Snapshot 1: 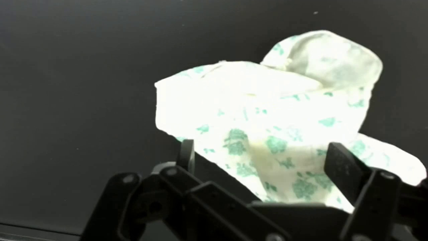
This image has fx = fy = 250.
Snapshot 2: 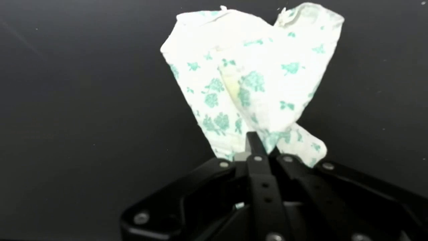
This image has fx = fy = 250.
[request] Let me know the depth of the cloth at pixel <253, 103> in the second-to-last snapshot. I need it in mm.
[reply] 173 mm
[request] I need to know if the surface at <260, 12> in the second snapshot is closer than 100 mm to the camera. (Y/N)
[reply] N
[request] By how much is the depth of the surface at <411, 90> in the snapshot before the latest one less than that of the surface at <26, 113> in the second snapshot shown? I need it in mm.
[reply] 102 mm
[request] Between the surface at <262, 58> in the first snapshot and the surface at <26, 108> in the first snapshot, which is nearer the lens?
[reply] The surface at <262, 58> in the first snapshot
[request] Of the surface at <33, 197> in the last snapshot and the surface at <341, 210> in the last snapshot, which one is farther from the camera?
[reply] The surface at <33, 197> in the last snapshot
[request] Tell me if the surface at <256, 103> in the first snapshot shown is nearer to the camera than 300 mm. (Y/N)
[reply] Y
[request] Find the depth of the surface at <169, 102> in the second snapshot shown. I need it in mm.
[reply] 257 mm
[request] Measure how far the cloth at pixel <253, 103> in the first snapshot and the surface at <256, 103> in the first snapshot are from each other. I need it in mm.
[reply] 2 mm
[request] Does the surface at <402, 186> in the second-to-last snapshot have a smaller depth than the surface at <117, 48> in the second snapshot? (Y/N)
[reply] Y
